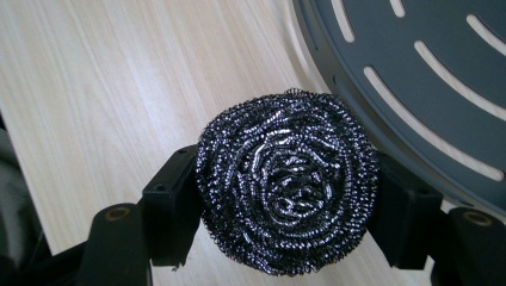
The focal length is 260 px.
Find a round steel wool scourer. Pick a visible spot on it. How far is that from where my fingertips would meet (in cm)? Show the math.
Where the fingertips would meet: at (273, 157), depth ≈ 11.2 cm
Round steel wool scourer: at (287, 163), depth ≈ 6.4 cm
Forward = object depth - fingertip depth = 6.4 - 11.2 = -4.8 cm
Right of the fingertips ≈ 0.0 cm
Down from the fingertips ≈ -0.1 cm
Total distance = √(forward² + right² + down²) = √((-4.8)² + 0.0² + (-0.1)²) = 4.8 cm
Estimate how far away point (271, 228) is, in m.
0.067
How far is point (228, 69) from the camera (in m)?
0.192
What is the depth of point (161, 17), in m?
0.197
